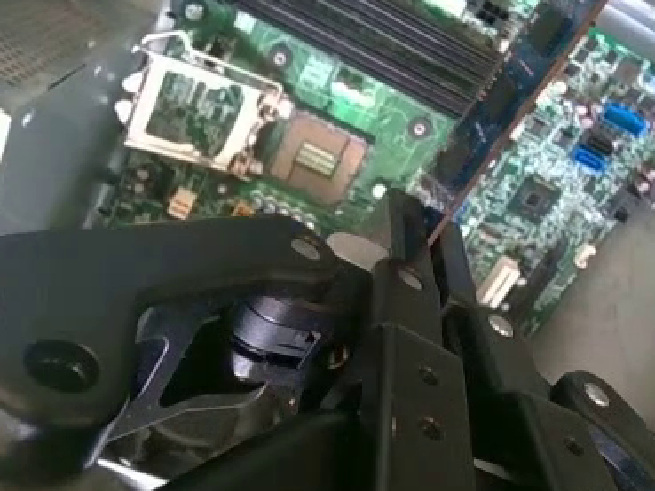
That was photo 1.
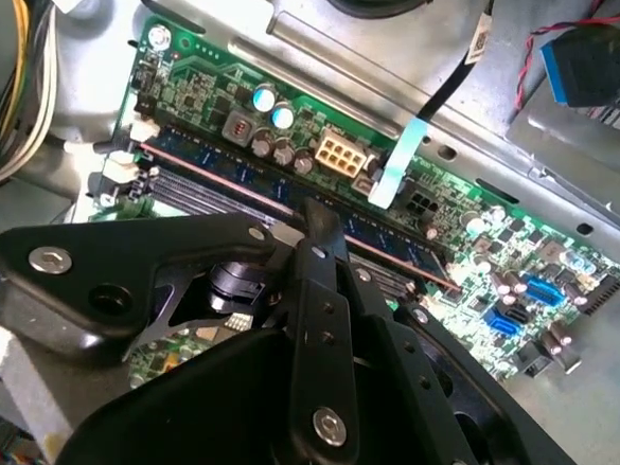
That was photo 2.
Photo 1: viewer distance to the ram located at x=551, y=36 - 5.4 in
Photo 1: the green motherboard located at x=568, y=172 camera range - 13.9 in
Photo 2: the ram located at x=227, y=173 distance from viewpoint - 6.2 in
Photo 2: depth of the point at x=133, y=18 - 6.2 in
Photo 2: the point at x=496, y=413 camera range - 3.6 in
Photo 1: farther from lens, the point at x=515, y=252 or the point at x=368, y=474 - the point at x=515, y=252
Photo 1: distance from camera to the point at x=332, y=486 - 3.0 in
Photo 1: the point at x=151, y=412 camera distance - 3.6 in
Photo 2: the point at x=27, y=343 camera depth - 2.5 in
